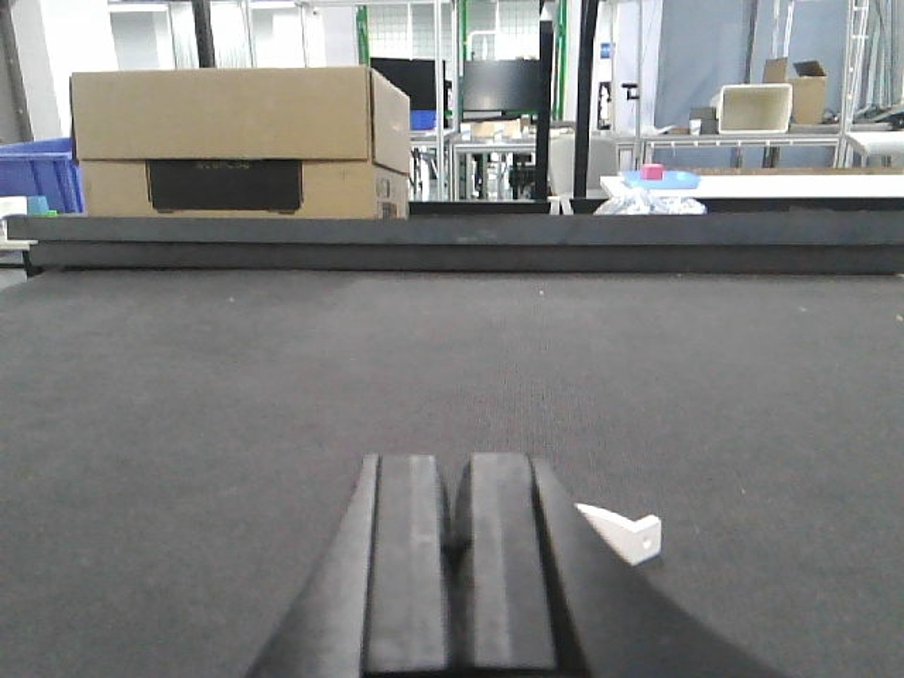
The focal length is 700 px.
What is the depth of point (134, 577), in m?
0.37
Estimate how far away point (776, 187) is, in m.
2.11
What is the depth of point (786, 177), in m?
2.30
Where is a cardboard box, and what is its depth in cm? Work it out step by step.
Pixel: (205, 141)
Edge pixels: (75, 141), (408, 141)
Size in pixels = 408 - 75 = 333 px
Actual size ≈ 50.3 cm
Depth = focal length · actual size / size in pixels = 700 · 50.3 / 333 = 105.7 cm
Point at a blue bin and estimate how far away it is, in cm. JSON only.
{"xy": [36, 168], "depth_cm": 166.2}
